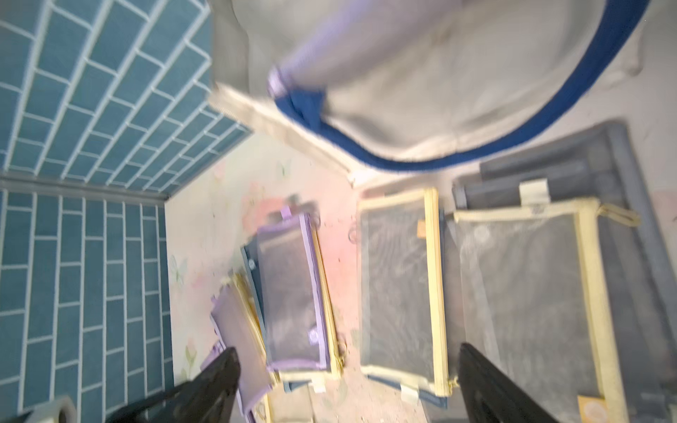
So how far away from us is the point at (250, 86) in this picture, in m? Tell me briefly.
The distance from the camera to the point at (250, 86) is 0.195 m.

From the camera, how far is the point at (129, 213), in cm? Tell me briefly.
From where the picture was taken, the point at (129, 213) is about 69.4 cm away.

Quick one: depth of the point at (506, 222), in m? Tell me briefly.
The depth of the point at (506, 222) is 0.260 m.

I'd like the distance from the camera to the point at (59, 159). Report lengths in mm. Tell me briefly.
Measured from the camera, the point at (59, 159) is 520 mm away.

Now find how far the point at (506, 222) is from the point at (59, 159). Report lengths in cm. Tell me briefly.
The real-world distance between the point at (59, 159) and the point at (506, 222) is approximately 84.9 cm.

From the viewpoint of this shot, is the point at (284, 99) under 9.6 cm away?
no

